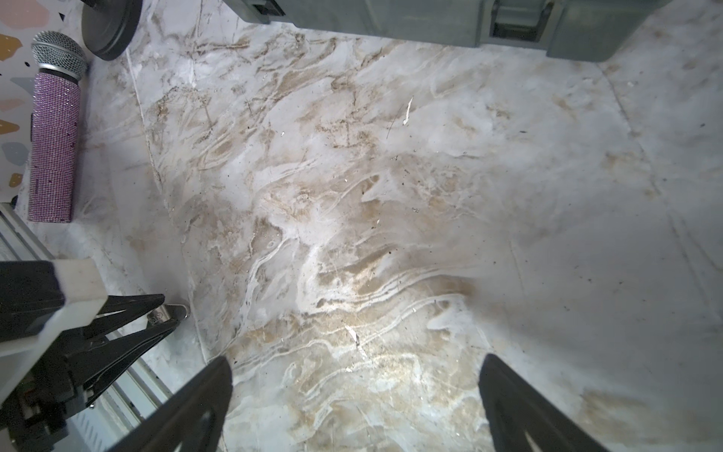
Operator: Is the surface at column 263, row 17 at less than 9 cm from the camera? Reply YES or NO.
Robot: NO
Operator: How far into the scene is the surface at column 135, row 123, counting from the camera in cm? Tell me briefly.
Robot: Estimated at 31.3 cm.
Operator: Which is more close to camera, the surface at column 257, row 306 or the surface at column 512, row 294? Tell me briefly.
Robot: It's the surface at column 512, row 294.
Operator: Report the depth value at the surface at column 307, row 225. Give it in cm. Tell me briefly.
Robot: Estimated at 20.7 cm.
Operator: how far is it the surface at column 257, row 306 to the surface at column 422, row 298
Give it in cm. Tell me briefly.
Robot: Estimated: 14.2 cm.
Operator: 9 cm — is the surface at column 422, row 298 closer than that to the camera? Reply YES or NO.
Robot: NO
